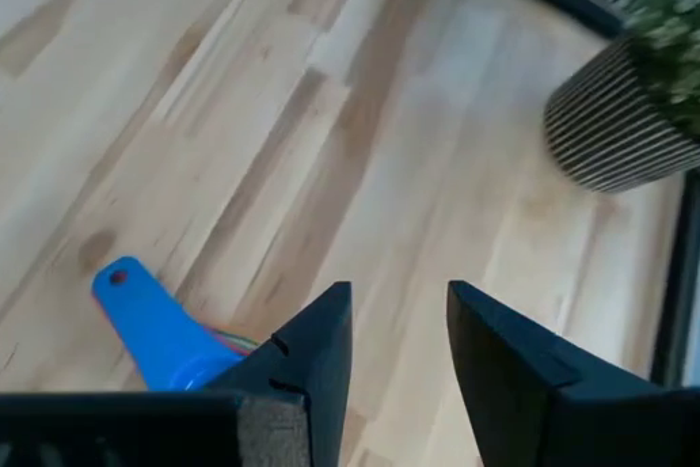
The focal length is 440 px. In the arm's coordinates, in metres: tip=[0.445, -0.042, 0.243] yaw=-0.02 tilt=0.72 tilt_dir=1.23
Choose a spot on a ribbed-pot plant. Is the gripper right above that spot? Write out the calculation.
Ribbed-pot plant: pixel (659, 94)
Spot straight below the gripper: (290, 343)
Error right in the image ≈ 0.245 m
Error up in the image ≈ 0.176 m
Image right, in the arm's axes = (cos(yaw), sin(yaw)) = (cos(-0.02), sin(-0.02)) = (1.000, -0.020)
Image up, in the arm's axes = (-sin(yaw), cos(yaw)) = (0.020, 1.000)
Move = error right × image right + error up × image up = 0.245 × (1.000, -0.020) + 0.176 × (0.020, 1.000) = (0.249, 0.171) m
Target = tip + move = (0.445, -0.042) + (0.249, 0.171) = (0.694, 0.129) m
Length of the move = √(0.249² + 0.171²) = 0.302 m
Lined up (within 0.02 m)? 0.302 ≥ 0.02, so no
